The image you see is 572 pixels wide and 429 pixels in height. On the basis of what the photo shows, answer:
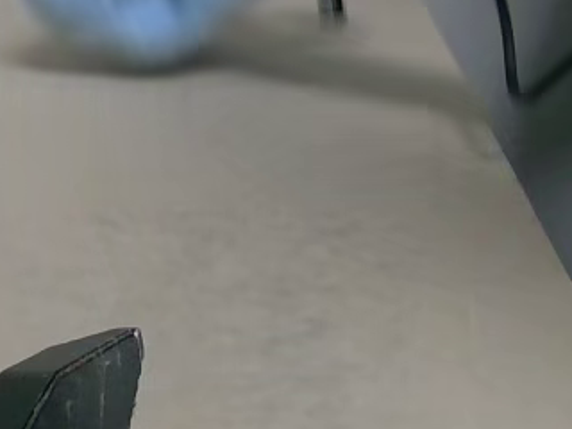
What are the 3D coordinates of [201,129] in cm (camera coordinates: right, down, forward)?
(-4.1, -4.1, 35.6)

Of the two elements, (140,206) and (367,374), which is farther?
(140,206)

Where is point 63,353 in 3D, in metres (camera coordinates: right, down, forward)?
(-0.028, 0.017, 0.088)

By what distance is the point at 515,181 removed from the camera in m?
0.314

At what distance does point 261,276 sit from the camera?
0.837 feet

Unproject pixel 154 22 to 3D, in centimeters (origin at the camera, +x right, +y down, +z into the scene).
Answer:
(-6.8, -9.9, 38.4)

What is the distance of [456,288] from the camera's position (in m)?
0.251

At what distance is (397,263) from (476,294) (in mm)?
32

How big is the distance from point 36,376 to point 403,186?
0.816 feet

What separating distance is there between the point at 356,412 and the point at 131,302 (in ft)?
0.290

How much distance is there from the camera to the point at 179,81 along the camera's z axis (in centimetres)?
40.6

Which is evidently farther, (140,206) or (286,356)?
(140,206)

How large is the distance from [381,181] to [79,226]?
129mm

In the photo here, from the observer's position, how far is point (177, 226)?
0.282 metres

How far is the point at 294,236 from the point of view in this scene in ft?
0.908

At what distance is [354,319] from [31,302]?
0.110 metres

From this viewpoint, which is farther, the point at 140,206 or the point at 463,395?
the point at 140,206

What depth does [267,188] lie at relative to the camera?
1.009 ft

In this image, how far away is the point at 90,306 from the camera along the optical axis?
0.786 feet

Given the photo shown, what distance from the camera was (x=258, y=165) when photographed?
32.6cm

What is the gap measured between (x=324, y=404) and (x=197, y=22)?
0.826ft
